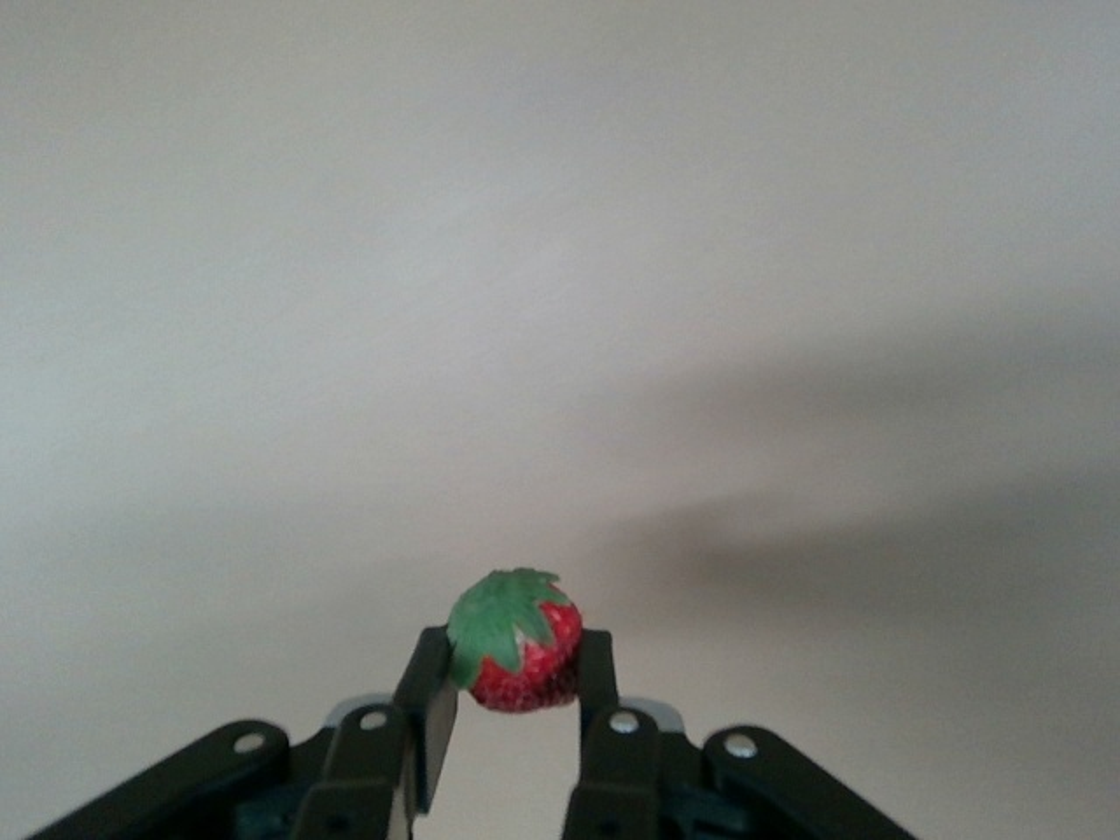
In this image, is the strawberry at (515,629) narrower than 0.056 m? yes
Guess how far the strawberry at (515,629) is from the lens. 0.145 m
